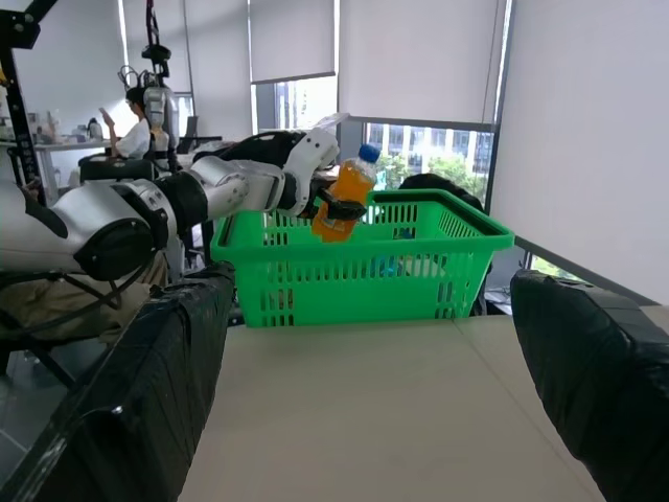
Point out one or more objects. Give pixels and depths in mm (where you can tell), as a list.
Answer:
- orange-drink bottle [347,188]: 553 mm
- green basket [366,276]: 570 mm
- person [137,119]

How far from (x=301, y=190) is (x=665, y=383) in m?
0.470

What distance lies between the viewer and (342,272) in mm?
556

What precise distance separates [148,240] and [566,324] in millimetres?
338

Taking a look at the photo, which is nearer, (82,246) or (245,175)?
(82,246)

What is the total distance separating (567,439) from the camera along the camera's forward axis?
0.077 m

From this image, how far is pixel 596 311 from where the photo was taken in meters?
0.072

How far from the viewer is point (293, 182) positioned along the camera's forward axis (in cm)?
50.0

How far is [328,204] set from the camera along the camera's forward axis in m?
0.557

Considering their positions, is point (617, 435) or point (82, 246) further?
point (82, 246)

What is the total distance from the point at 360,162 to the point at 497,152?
938 mm

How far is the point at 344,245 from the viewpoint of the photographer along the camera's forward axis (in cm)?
52.3

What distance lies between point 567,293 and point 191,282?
7.5cm

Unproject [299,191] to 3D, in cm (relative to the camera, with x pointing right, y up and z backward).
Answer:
(-3.6, 7.3, -51.1)

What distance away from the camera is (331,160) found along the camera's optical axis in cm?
52.5

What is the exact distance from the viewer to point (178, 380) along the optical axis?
2.61 inches

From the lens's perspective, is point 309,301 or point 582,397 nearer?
point 582,397

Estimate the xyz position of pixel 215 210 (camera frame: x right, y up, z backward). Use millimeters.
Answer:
(-116, 41, -423)
